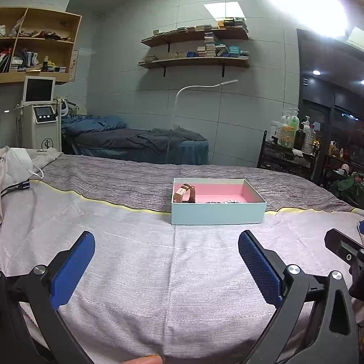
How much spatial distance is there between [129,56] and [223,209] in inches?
97.76

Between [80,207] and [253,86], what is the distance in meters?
1.619

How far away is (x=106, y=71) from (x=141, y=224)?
2778 mm

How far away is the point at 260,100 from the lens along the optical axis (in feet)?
4.487

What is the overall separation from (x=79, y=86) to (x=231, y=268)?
325.7cm

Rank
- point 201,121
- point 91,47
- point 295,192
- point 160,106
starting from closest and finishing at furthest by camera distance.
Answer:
1. point 295,192
2. point 201,121
3. point 160,106
4. point 91,47

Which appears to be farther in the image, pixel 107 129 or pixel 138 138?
pixel 107 129

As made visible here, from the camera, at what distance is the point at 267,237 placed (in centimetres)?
30.3

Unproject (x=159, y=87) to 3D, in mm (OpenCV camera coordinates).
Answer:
(-241, -1083, 1836)

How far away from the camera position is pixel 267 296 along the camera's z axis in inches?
2.56

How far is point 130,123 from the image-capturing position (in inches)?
85.24

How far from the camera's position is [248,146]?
154.8 centimetres

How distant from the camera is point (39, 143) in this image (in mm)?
1158

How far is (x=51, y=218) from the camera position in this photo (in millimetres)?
285

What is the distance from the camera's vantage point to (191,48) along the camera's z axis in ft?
4.959

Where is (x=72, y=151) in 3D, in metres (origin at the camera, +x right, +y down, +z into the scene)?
(-1.159, -0.328, 1.634)

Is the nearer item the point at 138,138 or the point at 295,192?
the point at 295,192
